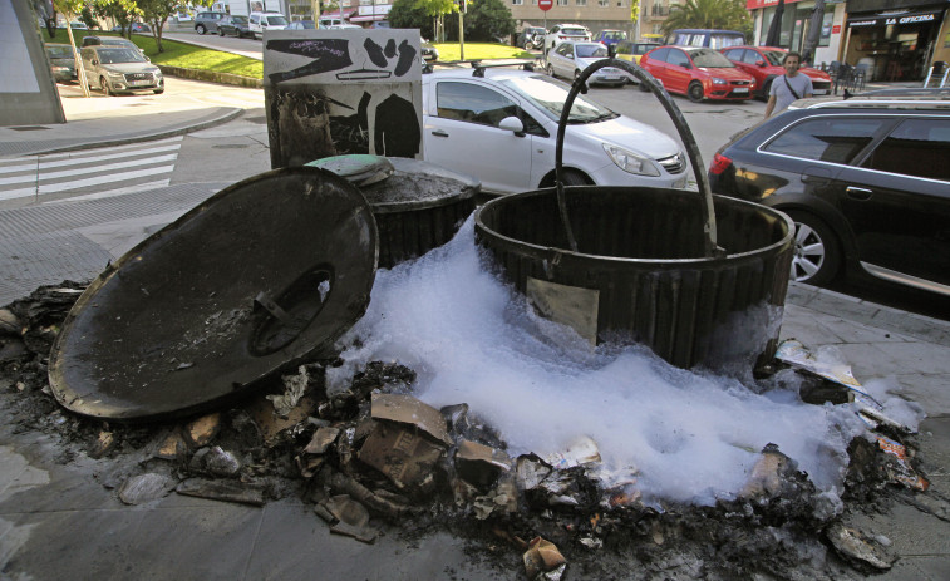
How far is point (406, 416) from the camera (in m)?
2.969
